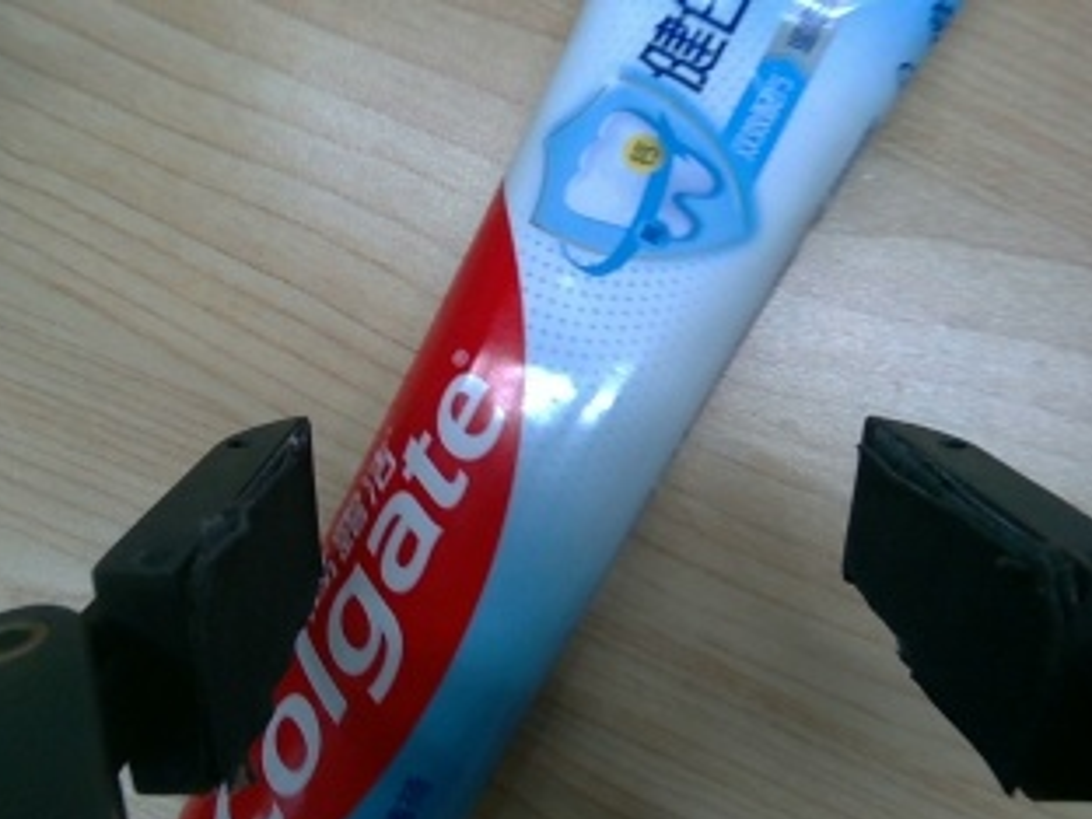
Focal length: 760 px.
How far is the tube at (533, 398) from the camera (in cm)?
11.0
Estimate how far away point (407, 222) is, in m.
0.137
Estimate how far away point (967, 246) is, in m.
0.126
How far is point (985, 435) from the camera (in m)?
0.125
